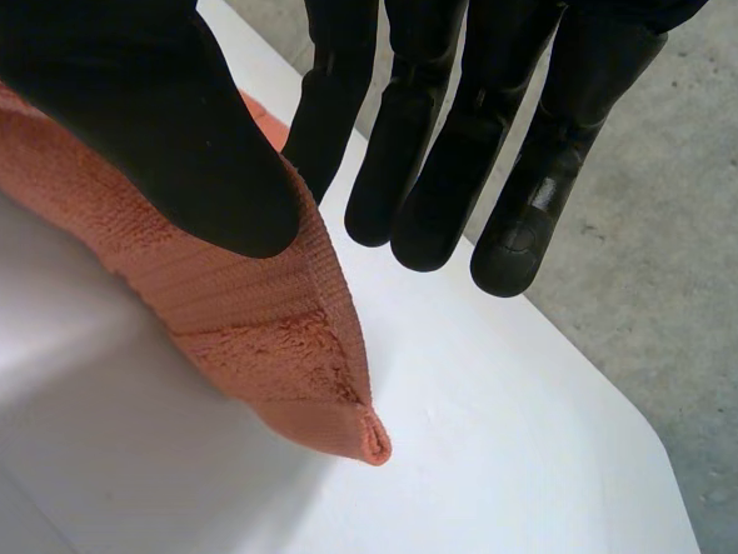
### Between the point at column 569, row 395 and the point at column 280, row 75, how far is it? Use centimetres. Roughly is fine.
48 centimetres

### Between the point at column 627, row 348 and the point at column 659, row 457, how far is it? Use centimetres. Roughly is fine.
12 centimetres

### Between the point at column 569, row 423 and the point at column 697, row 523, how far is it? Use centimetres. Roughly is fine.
35 centimetres

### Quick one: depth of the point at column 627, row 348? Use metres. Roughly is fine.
0.59 metres

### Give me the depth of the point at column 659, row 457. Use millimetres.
529 millimetres

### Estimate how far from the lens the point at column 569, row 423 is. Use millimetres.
425 millimetres

